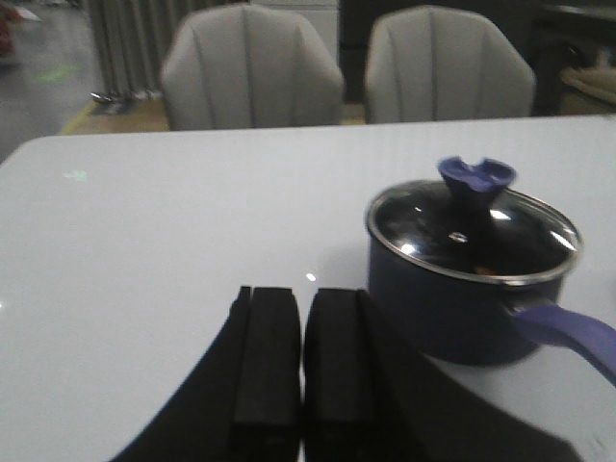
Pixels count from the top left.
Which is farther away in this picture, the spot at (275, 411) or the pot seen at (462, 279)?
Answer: pot seen at (462, 279)
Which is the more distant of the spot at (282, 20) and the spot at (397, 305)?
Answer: spot at (282, 20)
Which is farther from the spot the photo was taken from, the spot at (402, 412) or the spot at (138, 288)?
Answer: spot at (138, 288)
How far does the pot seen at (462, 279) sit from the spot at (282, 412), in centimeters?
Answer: 27
